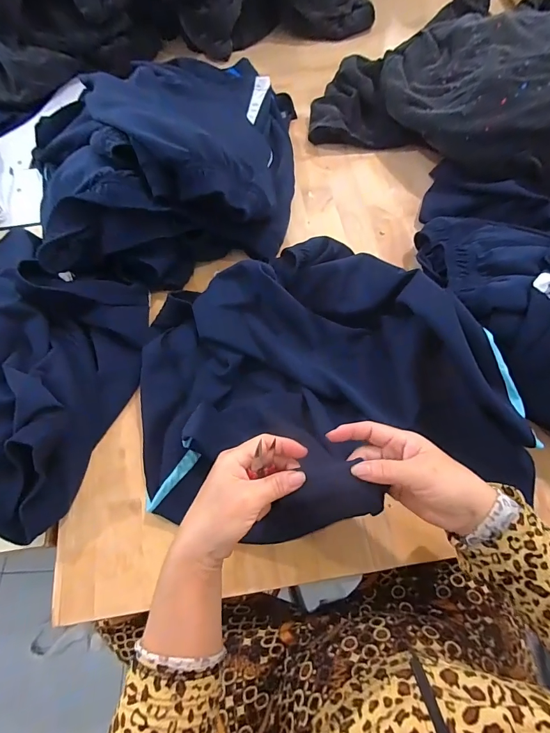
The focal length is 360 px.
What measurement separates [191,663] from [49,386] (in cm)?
33.8

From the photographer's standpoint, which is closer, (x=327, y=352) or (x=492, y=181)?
(x=327, y=352)

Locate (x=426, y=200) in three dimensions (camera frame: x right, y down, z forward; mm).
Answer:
(265, -291, 640)

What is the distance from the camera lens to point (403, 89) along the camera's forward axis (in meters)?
0.624

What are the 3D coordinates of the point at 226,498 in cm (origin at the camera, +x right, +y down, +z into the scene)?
(-4.1, 11.1, 30.6)

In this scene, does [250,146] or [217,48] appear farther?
[217,48]

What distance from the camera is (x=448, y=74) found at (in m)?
0.610

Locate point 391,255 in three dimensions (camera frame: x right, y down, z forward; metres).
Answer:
(0.190, -0.181, 0.594)

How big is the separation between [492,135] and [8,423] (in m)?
0.750

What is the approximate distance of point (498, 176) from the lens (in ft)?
1.806

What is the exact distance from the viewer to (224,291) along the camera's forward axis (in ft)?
1.632

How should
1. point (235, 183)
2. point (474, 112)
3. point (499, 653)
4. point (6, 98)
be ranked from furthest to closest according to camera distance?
point (6, 98) → point (474, 112) → point (235, 183) → point (499, 653)

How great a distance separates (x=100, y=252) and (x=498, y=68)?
2.140ft

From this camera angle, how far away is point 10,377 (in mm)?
433

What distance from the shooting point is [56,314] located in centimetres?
49.4

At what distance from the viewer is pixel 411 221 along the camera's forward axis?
2.001 ft

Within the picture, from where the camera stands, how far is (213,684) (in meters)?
0.301

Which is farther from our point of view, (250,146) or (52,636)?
(52,636)

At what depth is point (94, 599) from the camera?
0.409 metres

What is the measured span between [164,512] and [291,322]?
28.9 cm

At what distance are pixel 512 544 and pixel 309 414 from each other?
24.0 centimetres

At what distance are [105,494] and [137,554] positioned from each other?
0.083 m

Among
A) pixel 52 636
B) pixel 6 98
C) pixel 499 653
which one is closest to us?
pixel 499 653
